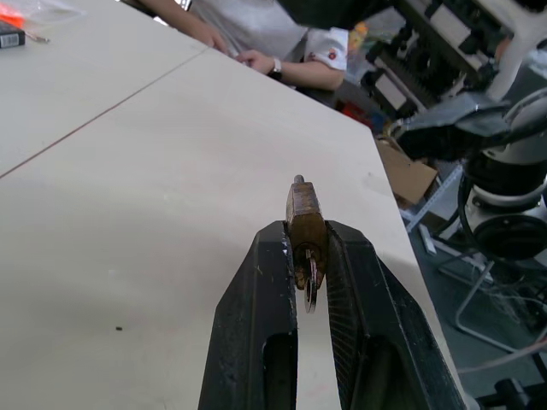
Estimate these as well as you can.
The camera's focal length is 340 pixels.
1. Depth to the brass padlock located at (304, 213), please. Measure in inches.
3.6 in
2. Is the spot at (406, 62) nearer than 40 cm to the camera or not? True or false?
true
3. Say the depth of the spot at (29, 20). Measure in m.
0.397 m
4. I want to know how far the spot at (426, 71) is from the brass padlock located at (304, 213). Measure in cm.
10.8 cm
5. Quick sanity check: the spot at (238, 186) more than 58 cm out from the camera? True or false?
false
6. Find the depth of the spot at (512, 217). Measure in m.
0.296 m
